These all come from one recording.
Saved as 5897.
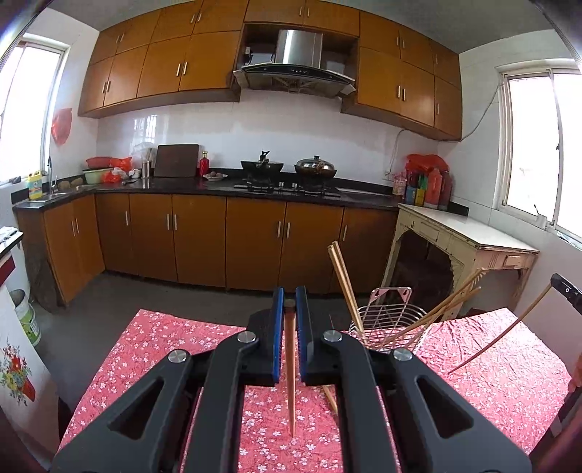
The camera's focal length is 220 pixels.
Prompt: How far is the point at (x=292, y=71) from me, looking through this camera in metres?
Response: Maybe 1.17 m.

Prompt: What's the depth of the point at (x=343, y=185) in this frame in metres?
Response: The depth is 1.85 m.

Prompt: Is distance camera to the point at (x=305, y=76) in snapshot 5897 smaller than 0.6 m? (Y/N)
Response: N

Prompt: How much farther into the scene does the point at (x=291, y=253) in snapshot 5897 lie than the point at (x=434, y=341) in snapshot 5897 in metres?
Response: Close to 1.03 m.

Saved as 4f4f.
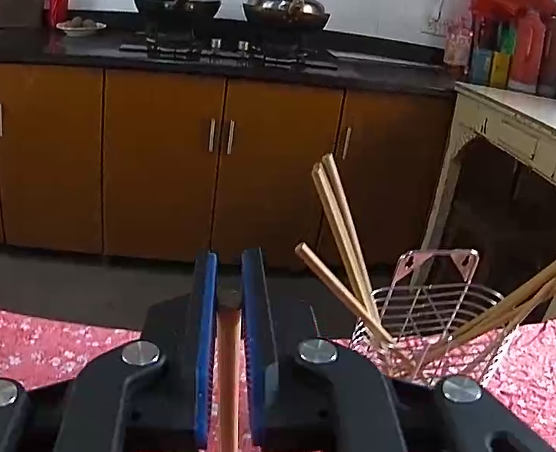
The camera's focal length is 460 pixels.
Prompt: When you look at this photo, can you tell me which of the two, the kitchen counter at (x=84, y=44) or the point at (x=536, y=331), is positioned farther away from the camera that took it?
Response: The kitchen counter at (x=84, y=44) sits farther back.

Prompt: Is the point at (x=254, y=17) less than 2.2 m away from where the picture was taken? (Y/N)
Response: Y

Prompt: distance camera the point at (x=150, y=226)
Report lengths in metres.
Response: Depth: 1.47 m.

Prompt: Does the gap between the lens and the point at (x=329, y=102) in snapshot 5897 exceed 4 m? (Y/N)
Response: N

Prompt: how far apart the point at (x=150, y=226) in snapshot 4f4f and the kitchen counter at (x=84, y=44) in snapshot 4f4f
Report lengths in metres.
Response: About 0.64 m, straight-line.

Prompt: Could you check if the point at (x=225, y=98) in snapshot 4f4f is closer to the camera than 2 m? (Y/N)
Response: Y

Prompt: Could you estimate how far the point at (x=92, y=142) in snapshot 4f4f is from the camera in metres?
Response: It's 1.30 m away.

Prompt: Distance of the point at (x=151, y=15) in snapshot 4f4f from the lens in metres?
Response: 1.33 m.

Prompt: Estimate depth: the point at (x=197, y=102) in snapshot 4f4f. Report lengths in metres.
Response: It's about 1.30 m away.

